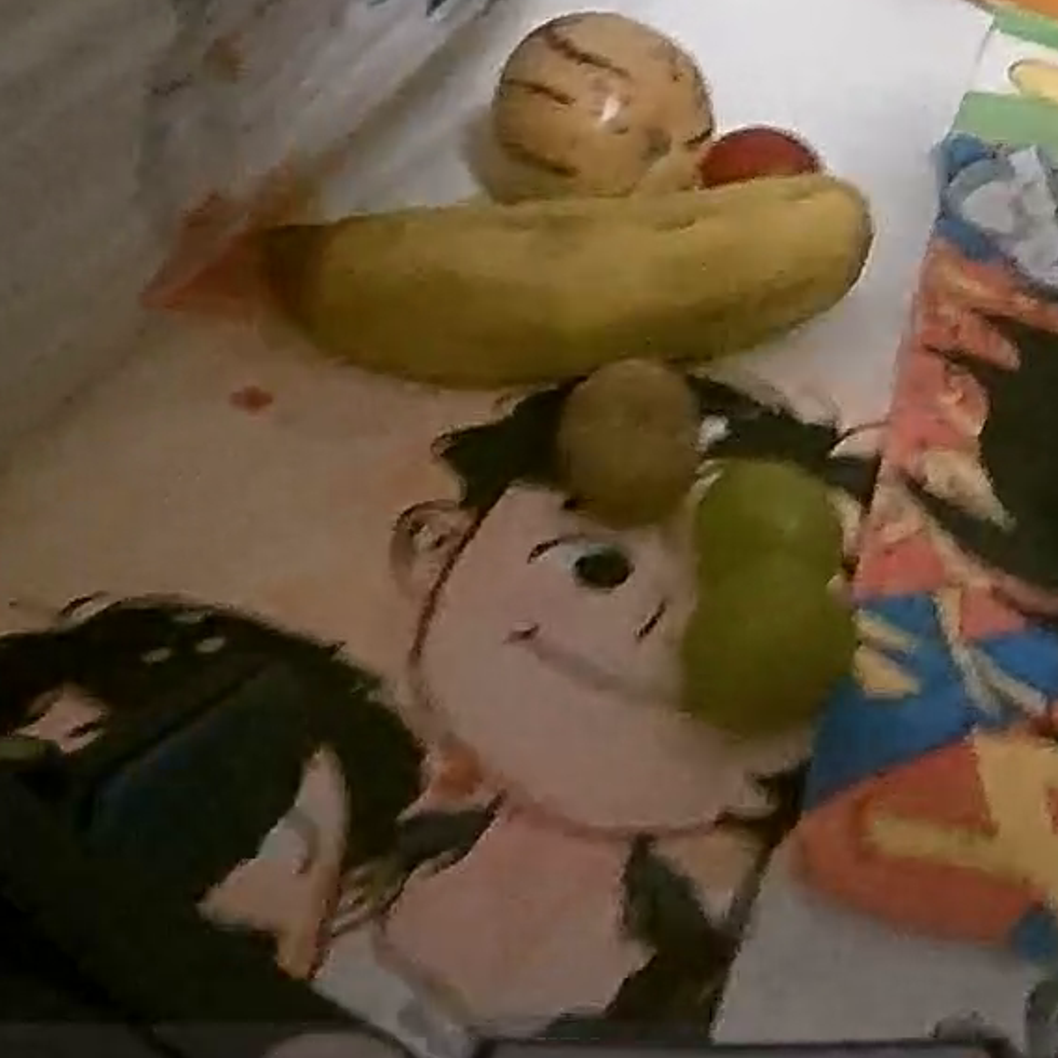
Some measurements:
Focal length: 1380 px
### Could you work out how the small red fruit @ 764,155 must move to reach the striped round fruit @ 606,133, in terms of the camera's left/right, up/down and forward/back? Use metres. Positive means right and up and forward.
-0.035, +0.002, -0.024

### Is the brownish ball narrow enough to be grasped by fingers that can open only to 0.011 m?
no

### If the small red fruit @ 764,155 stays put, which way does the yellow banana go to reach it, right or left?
right

